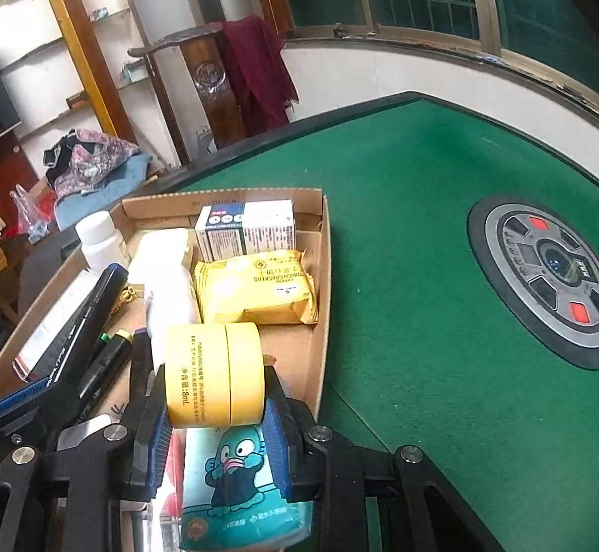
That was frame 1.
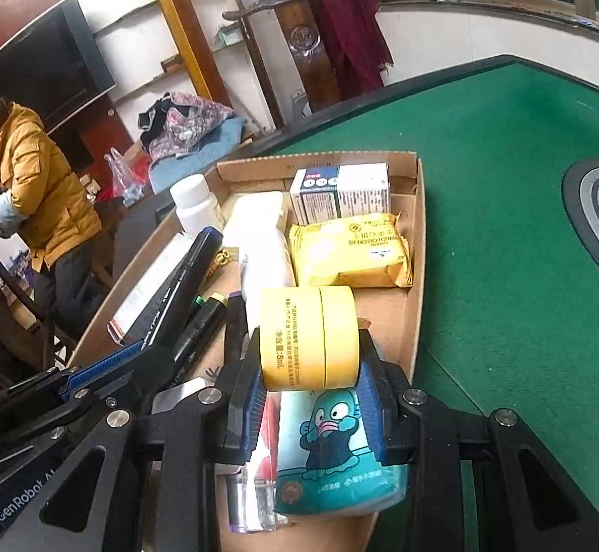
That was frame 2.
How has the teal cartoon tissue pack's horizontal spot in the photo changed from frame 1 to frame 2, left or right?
right

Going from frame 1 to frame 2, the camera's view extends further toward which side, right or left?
left

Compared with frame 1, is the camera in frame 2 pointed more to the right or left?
left

